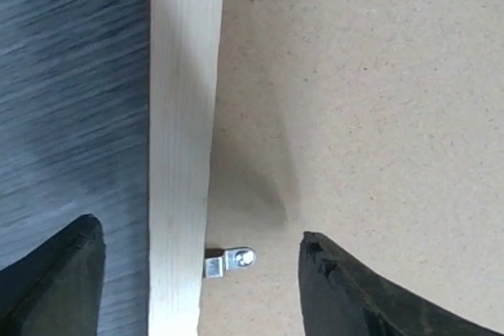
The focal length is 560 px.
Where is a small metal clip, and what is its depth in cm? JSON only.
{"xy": [226, 260], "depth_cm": 17.5}
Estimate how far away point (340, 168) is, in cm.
16.4
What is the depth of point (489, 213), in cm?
18.0
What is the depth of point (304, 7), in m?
0.136
